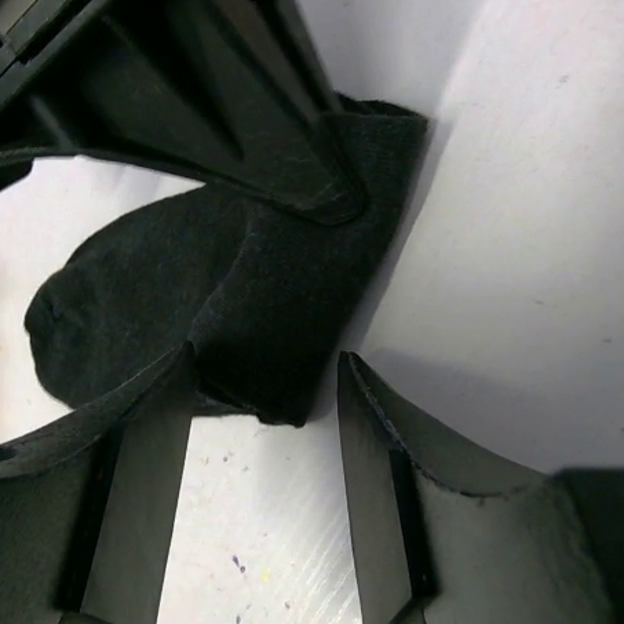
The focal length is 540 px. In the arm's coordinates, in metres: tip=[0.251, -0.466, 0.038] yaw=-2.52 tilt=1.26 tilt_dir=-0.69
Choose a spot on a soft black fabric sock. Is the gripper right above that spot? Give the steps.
Soft black fabric sock: at (208, 266)
Going straight down, the gripper lands at: (302, 368)
Gap right in the image ≈ -0.046 m
Gap up in the image ≈ 0.043 m
Image right, in the arm's axes = (cos(yaw), sin(yaw)) = (cos(-2.52), sin(-2.52)) = (-0.813, -0.582)
Image up, in the arm's axes = (-sin(yaw), cos(yaw)) = (0.582, -0.813)
Move = gap right · image right + gap up · image up = -0.046 · (-0.813, -0.582) + 0.043 · (0.582, -0.813) = (0.062, -0.008) m
Goal = tip + move = (0.251, -0.466) + (0.062, -0.008) = (0.313, -0.474) m
Length of the move = √(0.062² + (-0.008)²) = 0.063 m
Lined up (within 0.02 m)? 0.063 ≥ 0.02, so no
